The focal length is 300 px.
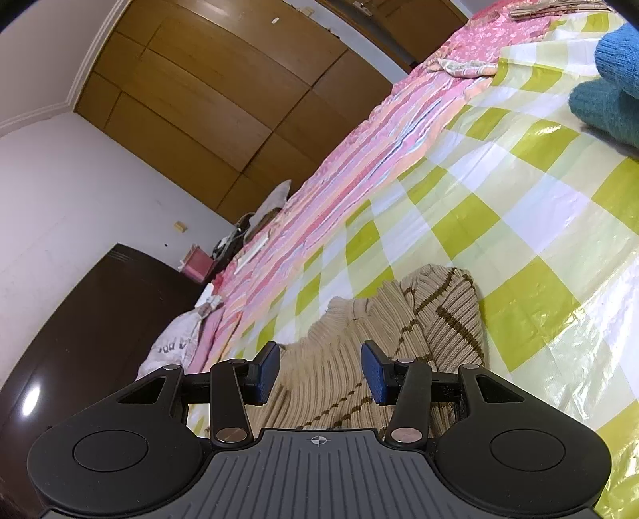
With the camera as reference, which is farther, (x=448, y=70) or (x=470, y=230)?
(x=448, y=70)

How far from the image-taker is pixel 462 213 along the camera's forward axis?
0.812ft

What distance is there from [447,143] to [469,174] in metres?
0.115

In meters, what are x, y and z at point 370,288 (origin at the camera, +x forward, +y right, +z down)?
(0.306, 0.052, 0.012)

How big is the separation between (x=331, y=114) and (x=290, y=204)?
116.5 centimetres

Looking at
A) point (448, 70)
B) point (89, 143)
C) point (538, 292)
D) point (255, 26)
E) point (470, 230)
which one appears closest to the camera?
point (538, 292)

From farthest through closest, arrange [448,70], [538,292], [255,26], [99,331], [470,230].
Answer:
1. [255,26]
2. [99,331]
3. [448,70]
4. [470,230]
5. [538,292]

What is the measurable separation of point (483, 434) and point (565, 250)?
153mm

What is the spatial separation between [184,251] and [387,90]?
183.7cm

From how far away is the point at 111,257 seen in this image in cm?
133.3

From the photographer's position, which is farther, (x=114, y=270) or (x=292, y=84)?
(x=292, y=84)

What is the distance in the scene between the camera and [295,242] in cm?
73.3

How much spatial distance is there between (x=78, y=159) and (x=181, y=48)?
1146mm

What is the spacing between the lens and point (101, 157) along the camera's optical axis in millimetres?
1757

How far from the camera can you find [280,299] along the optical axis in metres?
0.549

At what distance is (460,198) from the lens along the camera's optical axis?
260 millimetres

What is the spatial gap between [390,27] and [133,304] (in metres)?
2.674

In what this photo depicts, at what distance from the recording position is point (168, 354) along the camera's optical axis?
0.848m

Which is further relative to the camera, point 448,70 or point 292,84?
point 292,84

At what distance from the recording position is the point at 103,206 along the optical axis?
155.7cm

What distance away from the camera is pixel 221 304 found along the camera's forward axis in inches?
41.69

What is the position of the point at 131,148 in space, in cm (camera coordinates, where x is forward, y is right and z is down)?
(201.8, -161.9, -110.3)

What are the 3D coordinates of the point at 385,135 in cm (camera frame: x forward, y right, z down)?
(64.4, 15.6, -33.6)
